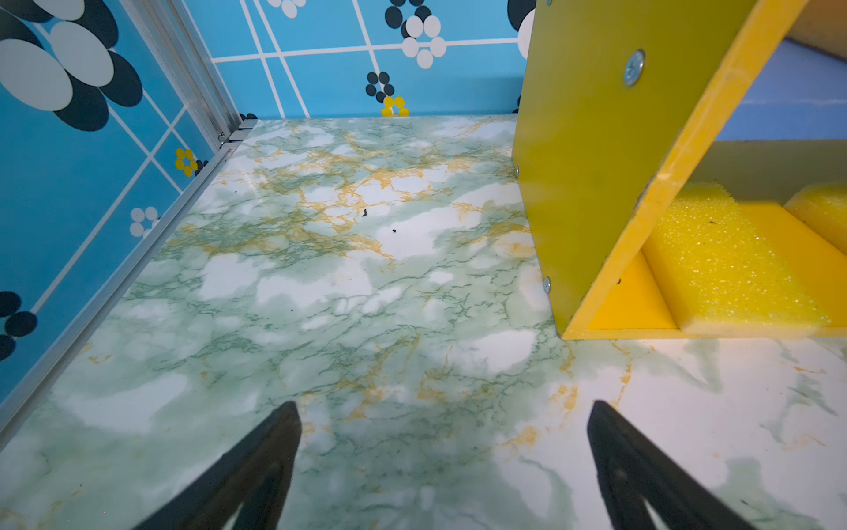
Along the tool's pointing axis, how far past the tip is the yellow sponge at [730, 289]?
87 millimeters
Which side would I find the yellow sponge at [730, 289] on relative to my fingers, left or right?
Right
